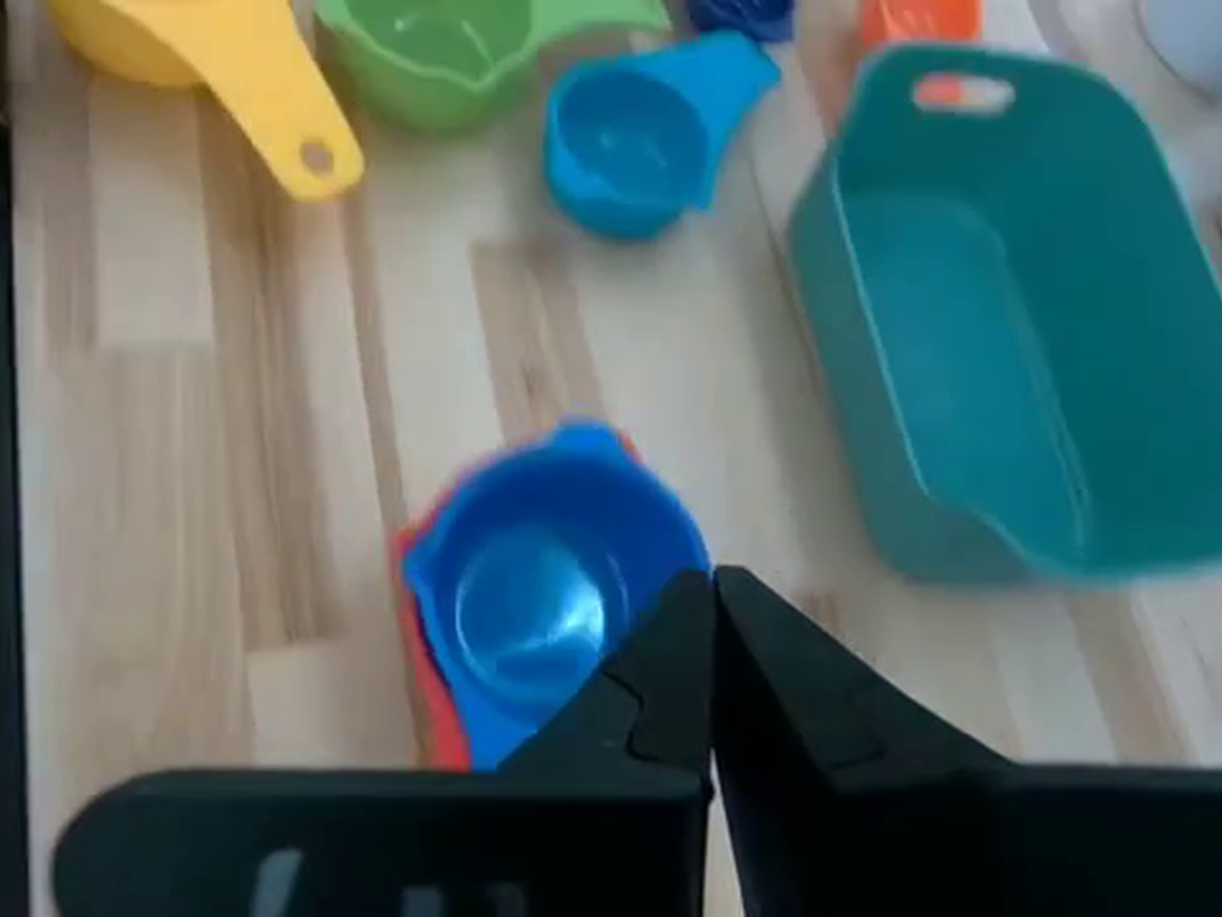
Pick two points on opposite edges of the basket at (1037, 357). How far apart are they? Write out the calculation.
True span ≈ 15.6 cm
Edge pixels: (824, 377), (1208, 259)
Span in pixels = √((1208 − 824)² + (377 − 259)²) = 402 px
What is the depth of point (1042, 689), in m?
0.33
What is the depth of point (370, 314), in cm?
28.7
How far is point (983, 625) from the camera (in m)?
0.33
